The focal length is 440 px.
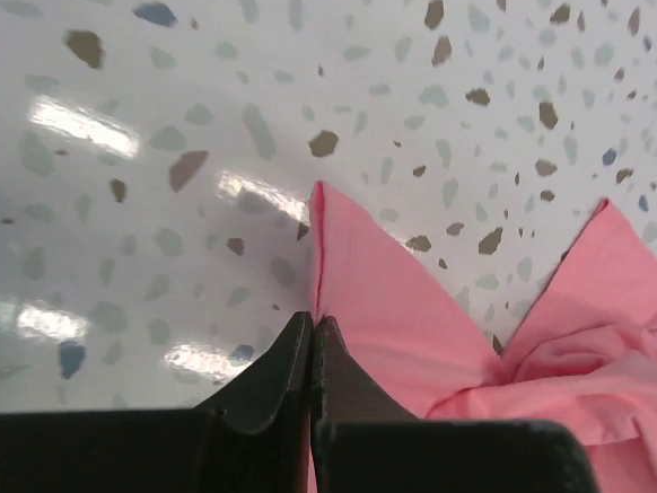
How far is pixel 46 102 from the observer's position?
0.708 feet

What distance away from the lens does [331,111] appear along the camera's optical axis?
262 mm

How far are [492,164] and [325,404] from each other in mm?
268

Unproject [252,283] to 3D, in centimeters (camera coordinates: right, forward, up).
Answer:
(-4.4, 25.8, -2.2)

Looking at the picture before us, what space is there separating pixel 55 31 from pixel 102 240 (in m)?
0.103

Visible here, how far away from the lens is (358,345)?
270mm

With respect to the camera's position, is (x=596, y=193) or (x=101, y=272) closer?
(x=101, y=272)

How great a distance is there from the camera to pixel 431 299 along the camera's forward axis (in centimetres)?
28.6

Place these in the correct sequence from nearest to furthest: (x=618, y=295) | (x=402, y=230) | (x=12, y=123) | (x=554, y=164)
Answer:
(x=12, y=123) < (x=402, y=230) < (x=554, y=164) < (x=618, y=295)

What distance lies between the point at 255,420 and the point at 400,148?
237 mm

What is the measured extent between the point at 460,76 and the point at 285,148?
0.129 metres

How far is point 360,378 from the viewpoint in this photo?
90mm

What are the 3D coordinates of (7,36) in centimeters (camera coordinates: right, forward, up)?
(-15.0, 20.8, 9.8)

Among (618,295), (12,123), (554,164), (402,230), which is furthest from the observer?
(618,295)

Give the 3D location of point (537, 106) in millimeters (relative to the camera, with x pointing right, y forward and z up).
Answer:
(150, 311, 100)

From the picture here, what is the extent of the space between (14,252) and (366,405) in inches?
8.53

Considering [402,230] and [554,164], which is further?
[554,164]

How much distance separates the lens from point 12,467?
0.102ft

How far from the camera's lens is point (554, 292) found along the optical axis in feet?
1.090

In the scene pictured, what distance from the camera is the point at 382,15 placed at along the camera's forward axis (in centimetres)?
26.6

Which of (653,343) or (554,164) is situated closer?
(554,164)

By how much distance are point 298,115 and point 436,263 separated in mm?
132

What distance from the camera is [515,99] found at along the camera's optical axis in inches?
11.97
